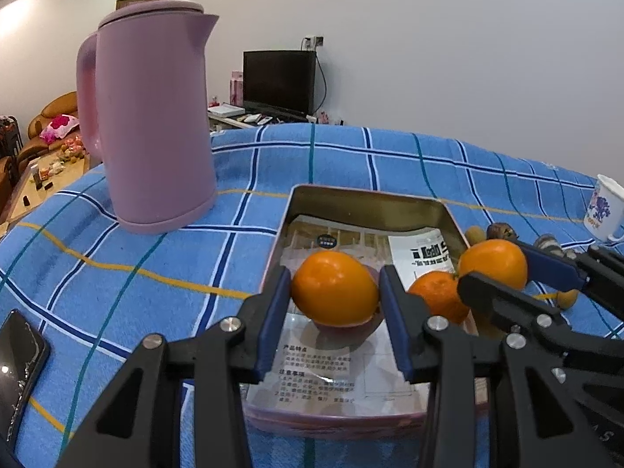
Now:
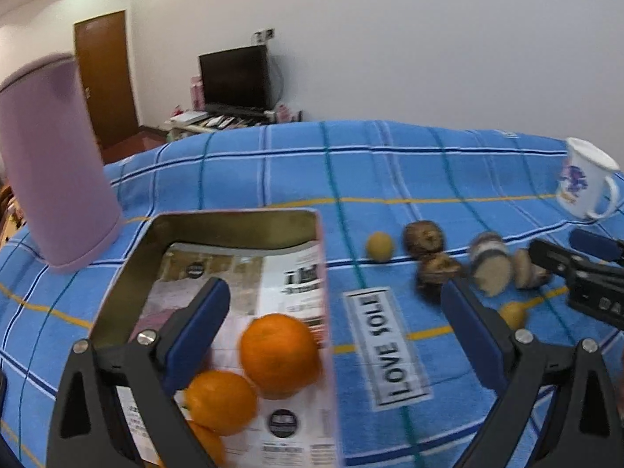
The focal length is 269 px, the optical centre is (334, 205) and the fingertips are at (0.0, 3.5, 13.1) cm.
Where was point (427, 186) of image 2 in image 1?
[495, 199]
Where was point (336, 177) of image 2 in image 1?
[430, 181]
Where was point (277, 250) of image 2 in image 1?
[398, 232]
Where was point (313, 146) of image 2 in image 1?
[410, 153]
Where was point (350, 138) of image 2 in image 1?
[438, 151]
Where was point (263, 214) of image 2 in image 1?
[397, 199]
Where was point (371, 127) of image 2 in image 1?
[453, 144]
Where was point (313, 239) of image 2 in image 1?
[429, 226]
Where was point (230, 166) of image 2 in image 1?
[339, 156]
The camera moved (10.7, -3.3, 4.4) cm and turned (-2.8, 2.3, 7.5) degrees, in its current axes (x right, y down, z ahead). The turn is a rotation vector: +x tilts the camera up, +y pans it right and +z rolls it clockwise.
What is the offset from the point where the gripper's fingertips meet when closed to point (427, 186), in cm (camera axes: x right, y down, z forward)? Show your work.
Match in image 1: (495, 199)
Lens distortion: too large to triangulate
Depth by eye ~ 31.6 cm
Right of the camera ~ 11.4 cm
Down from the camera ~ -2.3 cm
Offset = (right, down, depth) - fingertips = (11.4, -2.3, 31.6) - (0.0, 3.5, 13.1) = (11.4, -5.8, 18.5) cm
Would closing now pinch that exact spot? no
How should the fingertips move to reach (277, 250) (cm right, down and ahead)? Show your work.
Match in image 1: (398, 232)
Lens distortion: small
Corrected for the turn = (398, 232) rotated by (2.8, -2.3, -7.5) degrees = (389, 211)
Disparity in x = 389 - 277 = 112 px
Pixels from centre = 389 - 334 = 55 px
Depth = (focal length * move right - pixels from centre * move ahead) / disparity = (269 * 10.7 - 55 * 4.4) / 112 = (2878.3 - 242) / 112 = 2636.3 / 112 = 23.5 cm
Right of the camera ~ -5.2 cm
Down from the camera ~ 4.1 cm
Offset = (right, down, depth) - fingertips = (-5.2, 4.1, 23.5) - (0.0, 3.5, 13.1) = (-5.2, 0.6, 10.4) cm
Would closing now pinch that exact spot? no
